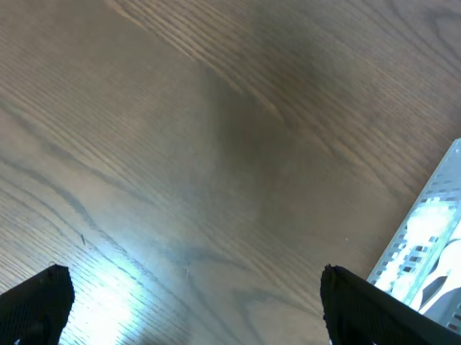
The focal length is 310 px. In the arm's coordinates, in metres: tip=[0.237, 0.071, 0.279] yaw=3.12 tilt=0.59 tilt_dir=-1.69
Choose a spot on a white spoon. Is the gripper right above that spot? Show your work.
White spoon: at (458, 277)
Going straight down, the gripper lands at: (177, 230)
Gap right in the image ≈ 0.341 m
Gap up in the image ≈ -0.054 m
Image right, in the arm's axes = (cos(yaw), sin(yaw)) = (cos(3.12), sin(3.12)) = (-1.000, 0.022)
Image up, in the arm's axes = (-sin(yaw), cos(yaw)) = (-0.022, -1.000)
Move = gap right * image right + gap up * image up = 0.341 * (-1.000, 0.022) + (-0.054) * (-0.022, -1.000) = (-0.340, 0.062) m
Target = tip + move = (0.237, 0.071) + (-0.340, 0.062) = (-0.103, 0.133) m
Distance to move = sqrt((-0.340)^2 + 0.062^2) = 0.346 m
Lined up (within 0.02 m)? 0.346 >= 0.02, so no
